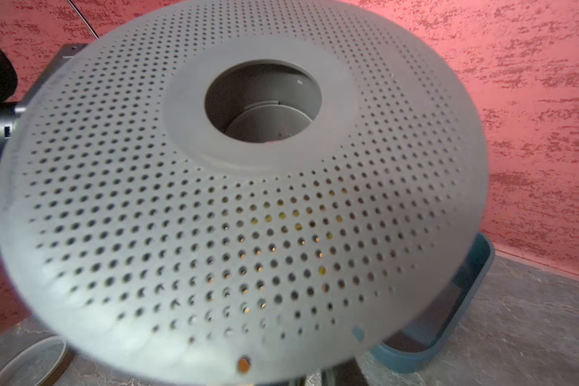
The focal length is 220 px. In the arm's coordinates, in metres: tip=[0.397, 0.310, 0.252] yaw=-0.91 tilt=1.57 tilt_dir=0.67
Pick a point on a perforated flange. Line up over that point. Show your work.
Perforated flange: at (209, 267)
Spot straight below the gripper: (306, 310)
Gap right in the image ≈ -0.023 m
Gap up in the image ≈ -0.013 m, ignoring height (the point only appears above the landing spot because of the viewpoint)
Image right, in the arm's axes = (cos(yaw), sin(yaw)) = (cos(-0.91), sin(-0.91)) = (0.614, -0.790)
Image up, in the arm's axes = (-sin(yaw), cos(yaw)) = (0.790, 0.614)
Move = gap right · image right + gap up · image up = -0.023 · (0.614, -0.790) + (-0.013) · (0.790, 0.614) = (-0.024, 0.010) m
Target = tip + move = (0.397, 0.310) + (-0.024, 0.010) = (0.373, 0.320) m
Distance to move = √((-0.024)² + 0.010²) = 0.026 m
Already lined up (within 0.02 m)? 0.026 ≥ 0.02, so no
